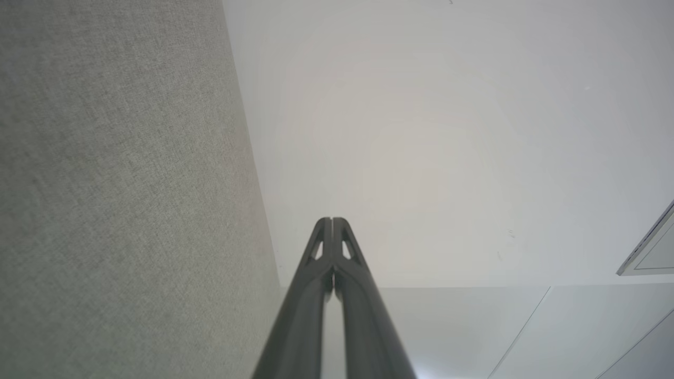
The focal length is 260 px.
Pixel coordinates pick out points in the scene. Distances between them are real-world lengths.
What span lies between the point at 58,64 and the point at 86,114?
0.026 meters

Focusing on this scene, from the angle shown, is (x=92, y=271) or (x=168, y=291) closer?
(x=92, y=271)

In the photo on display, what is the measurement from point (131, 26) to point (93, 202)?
0.117m

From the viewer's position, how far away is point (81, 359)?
130 mm

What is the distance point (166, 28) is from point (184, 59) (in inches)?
1.06

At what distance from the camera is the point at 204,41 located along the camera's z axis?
0.259m

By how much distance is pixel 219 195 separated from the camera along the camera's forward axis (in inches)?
10.95

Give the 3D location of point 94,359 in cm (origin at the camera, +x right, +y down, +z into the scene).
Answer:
(-13.8, 10.1, 13.8)

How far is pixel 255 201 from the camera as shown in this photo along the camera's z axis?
1.323 feet

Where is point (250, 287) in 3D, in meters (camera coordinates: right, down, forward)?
(-0.123, 0.151, 0.365)

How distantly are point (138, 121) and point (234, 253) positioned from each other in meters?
0.192

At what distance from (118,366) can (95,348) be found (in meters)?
0.026

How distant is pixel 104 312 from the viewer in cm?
14.4

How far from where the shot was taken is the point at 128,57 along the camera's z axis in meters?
0.162

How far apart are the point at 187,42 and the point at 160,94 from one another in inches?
2.66

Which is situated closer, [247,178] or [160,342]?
[160,342]

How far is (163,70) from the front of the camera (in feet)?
0.638

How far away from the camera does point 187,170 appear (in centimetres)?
22.1

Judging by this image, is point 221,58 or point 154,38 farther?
point 221,58

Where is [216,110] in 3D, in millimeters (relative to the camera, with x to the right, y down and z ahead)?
(-131, -77, 279)

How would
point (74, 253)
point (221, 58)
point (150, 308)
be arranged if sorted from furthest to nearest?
point (221, 58)
point (150, 308)
point (74, 253)

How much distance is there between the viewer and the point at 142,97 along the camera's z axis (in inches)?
6.82

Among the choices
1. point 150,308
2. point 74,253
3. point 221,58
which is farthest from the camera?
point 221,58
